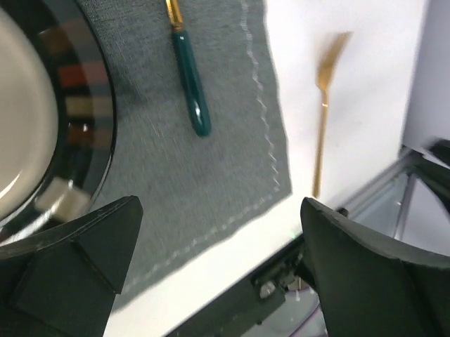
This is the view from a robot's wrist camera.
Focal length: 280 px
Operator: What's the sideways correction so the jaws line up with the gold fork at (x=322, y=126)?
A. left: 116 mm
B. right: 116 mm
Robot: B.
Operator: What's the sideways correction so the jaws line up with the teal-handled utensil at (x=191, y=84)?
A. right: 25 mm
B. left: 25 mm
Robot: B.
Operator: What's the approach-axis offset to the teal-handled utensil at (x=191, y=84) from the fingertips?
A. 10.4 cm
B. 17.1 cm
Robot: A.
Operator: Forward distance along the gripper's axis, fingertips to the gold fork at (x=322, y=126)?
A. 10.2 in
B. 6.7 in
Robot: B.
